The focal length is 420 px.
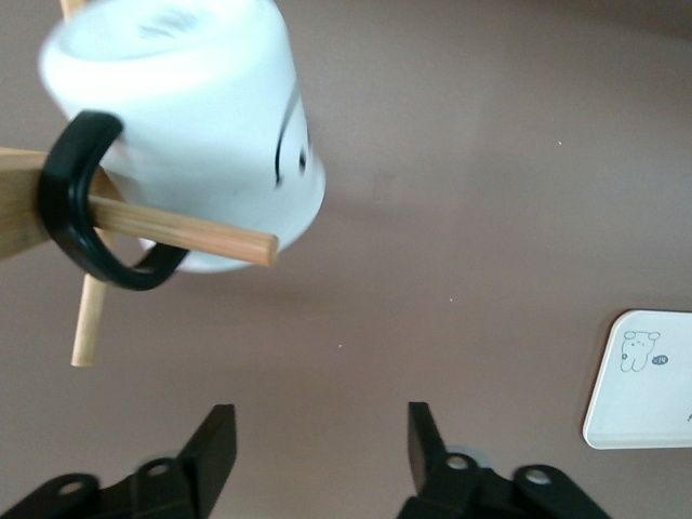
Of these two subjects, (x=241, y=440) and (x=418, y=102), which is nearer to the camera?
(x=418, y=102)

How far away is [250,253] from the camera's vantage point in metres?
0.124

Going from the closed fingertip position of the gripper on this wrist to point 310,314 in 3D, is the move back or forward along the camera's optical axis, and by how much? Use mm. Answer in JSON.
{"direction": "forward", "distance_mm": 321}

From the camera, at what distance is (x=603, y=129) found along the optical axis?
491 mm

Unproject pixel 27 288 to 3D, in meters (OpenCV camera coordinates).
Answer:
(-0.329, 0.025, 0.425)

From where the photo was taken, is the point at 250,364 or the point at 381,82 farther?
the point at 250,364

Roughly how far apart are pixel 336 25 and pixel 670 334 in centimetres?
60.3

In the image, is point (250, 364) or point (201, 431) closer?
point (201, 431)

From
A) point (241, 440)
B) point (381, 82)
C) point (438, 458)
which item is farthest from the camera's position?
point (241, 440)

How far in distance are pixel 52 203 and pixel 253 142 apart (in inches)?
2.51

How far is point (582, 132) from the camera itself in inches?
19.18

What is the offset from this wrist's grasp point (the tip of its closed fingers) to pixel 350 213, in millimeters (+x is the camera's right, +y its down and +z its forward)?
(12, -118, 299)

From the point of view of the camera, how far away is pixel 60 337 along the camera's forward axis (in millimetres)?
443

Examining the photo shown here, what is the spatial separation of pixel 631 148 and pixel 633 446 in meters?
0.445

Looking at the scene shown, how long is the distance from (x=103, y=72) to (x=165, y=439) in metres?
0.478

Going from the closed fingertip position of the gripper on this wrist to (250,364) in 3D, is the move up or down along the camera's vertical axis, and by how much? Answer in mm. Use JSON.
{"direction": "down", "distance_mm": 56}

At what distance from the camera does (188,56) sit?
0.408 ft

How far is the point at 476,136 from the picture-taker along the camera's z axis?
1.529 feet

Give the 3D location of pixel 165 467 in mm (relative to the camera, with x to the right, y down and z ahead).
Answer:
(-49, 55, 112)

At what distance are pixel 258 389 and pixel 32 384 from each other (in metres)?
0.241

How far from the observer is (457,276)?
0.506 metres

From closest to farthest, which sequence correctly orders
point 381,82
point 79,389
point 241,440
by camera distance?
point 381,82, point 79,389, point 241,440

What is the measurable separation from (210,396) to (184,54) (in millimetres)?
441

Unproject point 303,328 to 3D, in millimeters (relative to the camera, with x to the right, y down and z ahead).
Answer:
(-54, 75, 488)

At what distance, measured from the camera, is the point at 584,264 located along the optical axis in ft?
1.754

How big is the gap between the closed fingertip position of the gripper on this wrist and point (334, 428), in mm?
396

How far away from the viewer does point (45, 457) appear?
474mm
